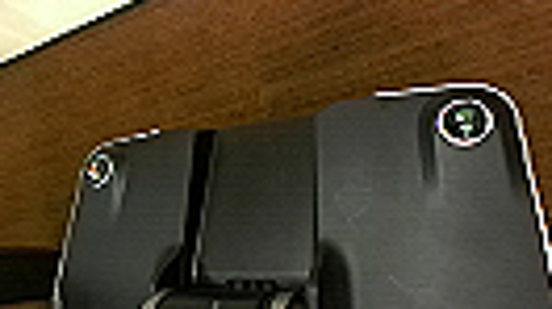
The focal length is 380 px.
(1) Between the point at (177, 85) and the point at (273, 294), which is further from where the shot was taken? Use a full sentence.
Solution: Between the point at (177, 85) and the point at (273, 294), the one that lies farther from the camera is the point at (177, 85).
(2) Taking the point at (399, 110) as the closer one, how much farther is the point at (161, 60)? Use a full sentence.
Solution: In this image, the point at (161, 60) is behind the point at (399, 110) by roughly 53.7cm.
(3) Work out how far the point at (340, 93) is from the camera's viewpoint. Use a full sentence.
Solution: The distance between the lens and the point at (340, 93) is 78.2cm.
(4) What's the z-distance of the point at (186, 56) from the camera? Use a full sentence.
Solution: The distance between the camera and the point at (186, 56) comes out to 96.4cm.
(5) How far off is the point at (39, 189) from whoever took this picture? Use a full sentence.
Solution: The range from the camera to the point at (39, 189) is 105.9cm.
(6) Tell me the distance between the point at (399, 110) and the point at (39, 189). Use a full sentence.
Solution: The distance of the point at (399, 110) from the point at (39, 189) is about 101.9cm.
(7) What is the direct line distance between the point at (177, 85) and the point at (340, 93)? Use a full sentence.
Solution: The vector from the point at (177, 85) to the point at (340, 93) has a length of 41.9cm.
